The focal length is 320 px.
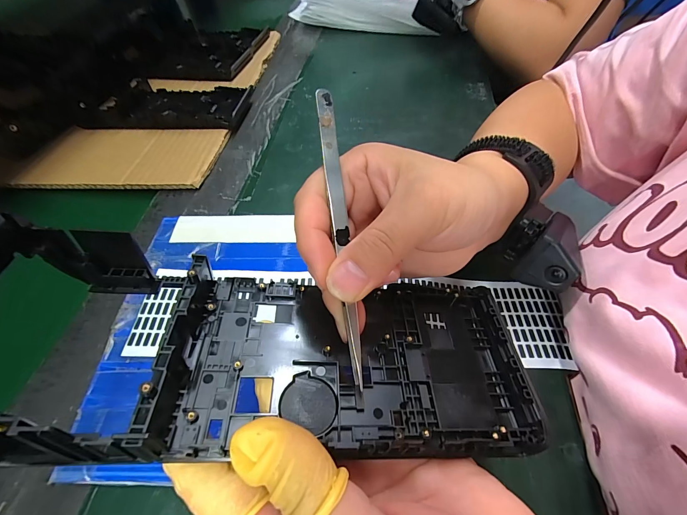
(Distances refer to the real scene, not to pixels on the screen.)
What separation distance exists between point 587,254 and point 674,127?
10.0 cm

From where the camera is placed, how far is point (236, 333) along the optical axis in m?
0.14

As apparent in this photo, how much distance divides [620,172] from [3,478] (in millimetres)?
458

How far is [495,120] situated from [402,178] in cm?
15.8

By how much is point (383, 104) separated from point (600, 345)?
1.160ft

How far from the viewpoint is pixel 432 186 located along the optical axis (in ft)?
0.42

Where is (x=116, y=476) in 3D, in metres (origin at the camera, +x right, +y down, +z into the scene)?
(-0.122, 0.117, 0.170)

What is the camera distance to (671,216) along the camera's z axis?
0.524 feet

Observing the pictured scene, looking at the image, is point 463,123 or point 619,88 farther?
point 463,123

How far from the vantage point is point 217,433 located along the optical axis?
11.2 centimetres

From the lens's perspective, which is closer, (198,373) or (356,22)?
(198,373)

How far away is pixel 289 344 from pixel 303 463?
0.06 meters

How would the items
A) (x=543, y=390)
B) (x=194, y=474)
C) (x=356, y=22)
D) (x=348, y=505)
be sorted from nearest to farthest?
1. (x=348, y=505)
2. (x=194, y=474)
3. (x=543, y=390)
4. (x=356, y=22)

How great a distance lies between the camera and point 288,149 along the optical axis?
0.35 metres

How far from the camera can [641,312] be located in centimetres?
15.4

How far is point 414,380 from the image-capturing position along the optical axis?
13.3cm

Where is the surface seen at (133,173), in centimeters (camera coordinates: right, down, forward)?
(-21.0, -8.5, 31.7)

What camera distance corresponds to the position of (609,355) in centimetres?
16.2

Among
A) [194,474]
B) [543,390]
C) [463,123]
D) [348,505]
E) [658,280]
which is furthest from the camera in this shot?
[463,123]

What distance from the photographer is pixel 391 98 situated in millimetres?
418

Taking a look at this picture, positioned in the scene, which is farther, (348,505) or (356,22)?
(356,22)

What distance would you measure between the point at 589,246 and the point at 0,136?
531mm

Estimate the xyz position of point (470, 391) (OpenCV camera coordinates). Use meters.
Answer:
(0.054, 0.057, 0.134)
